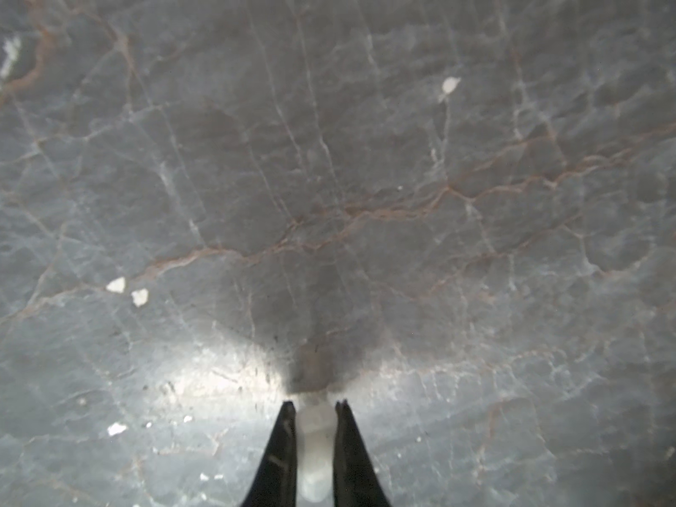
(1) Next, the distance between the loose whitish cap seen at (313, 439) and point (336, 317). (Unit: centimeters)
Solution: Roughly 3.4 centimeters.
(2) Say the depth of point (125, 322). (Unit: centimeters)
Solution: Roughly 8.7 centimeters.
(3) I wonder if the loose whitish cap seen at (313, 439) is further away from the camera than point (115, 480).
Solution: No.
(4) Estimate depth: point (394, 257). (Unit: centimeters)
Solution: Roughly 9.3 centimeters.
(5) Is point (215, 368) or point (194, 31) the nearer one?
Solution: Point (194, 31).
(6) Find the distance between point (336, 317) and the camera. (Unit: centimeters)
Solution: Roughly 9.6 centimeters.
